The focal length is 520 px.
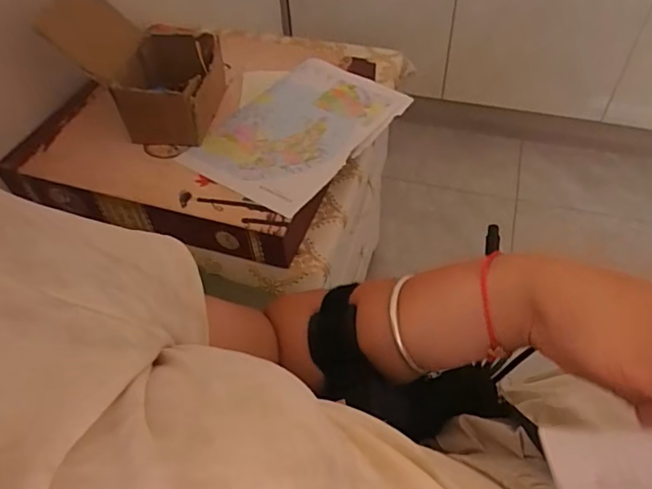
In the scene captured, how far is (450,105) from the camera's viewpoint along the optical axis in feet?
4.181

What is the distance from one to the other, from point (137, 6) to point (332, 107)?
1.708 feet

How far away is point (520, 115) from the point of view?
1290mm

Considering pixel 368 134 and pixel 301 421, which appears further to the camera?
pixel 368 134

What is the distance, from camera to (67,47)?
0.543 meters

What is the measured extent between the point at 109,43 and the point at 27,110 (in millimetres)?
139

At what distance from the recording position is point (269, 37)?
0.763m

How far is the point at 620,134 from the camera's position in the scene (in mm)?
1249

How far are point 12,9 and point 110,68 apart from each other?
0.096 m

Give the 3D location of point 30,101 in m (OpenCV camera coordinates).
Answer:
(-0.321, -0.156, 0.589)

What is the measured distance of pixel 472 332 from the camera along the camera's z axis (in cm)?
27.6

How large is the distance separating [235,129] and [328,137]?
0.108 m

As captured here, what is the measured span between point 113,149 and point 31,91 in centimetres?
9.7

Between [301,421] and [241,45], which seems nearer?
[301,421]

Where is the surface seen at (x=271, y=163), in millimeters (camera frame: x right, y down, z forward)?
(-57, -88, 566)

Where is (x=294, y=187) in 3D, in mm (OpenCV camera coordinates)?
(-32, -59, 541)

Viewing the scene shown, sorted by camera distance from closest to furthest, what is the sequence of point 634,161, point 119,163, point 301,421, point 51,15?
1. point 301,421
2. point 51,15
3. point 119,163
4. point 634,161

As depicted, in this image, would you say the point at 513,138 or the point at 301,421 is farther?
the point at 513,138

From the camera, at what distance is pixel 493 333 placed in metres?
0.271

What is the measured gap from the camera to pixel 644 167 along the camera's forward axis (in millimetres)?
1259

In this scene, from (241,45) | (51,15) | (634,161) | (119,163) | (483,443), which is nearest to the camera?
(483,443)

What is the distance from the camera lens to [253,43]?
0.744 m

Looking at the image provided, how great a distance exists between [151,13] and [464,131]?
2.528 ft
